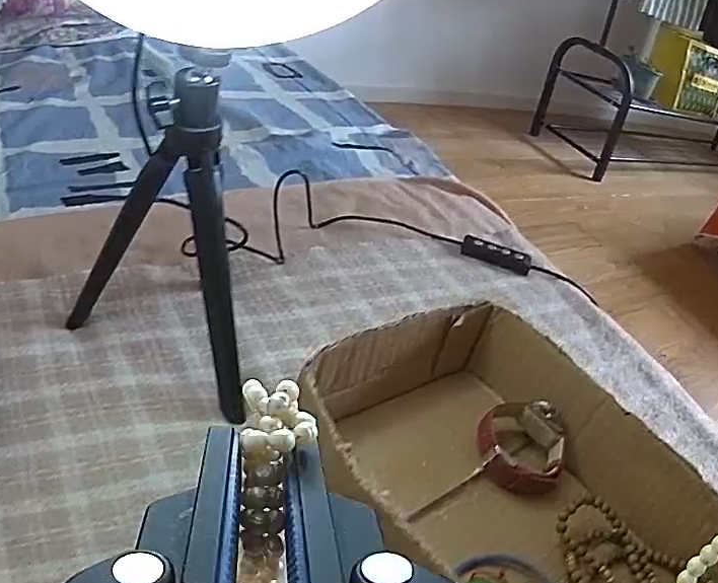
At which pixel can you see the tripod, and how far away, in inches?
(200,218), 13.2in
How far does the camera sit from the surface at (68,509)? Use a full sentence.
In this image, the depth of the surface at (68,509) is roughly 11.2in.
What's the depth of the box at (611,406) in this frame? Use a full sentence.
The box at (611,406) lies at roughly 14.4in from the camera.
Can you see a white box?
no
